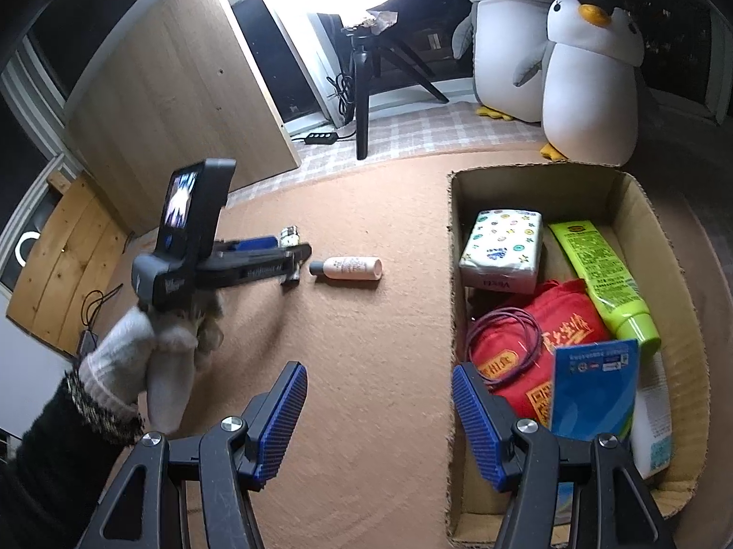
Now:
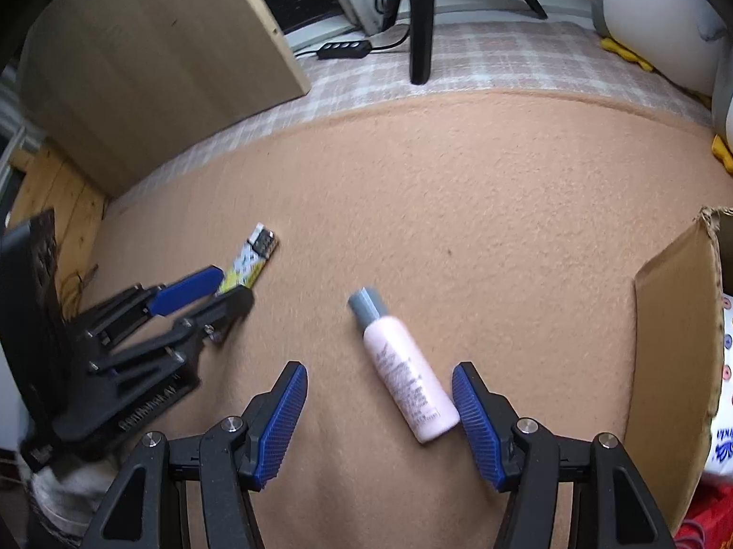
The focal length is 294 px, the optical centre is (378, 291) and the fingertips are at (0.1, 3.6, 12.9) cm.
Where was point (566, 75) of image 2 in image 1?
[444, 140]
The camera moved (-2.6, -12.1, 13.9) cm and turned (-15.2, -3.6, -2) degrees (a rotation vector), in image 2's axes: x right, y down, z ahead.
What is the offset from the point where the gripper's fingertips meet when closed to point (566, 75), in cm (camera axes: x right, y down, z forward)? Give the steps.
Same point in image 1: (444, 140)
Lens distortion: too large to triangulate
Estimated depth ≈ 14.1 cm
Right of the camera ≈ 14.3 cm
Down from the camera ≈ -16.5 cm
From the fingertips = (right, down, depth) - fingertips = (14.3, -16.5, 14.1) - (0.1, 3.6, 12.9) = (14.2, -20.1, 1.2) cm
Between the fingers? no
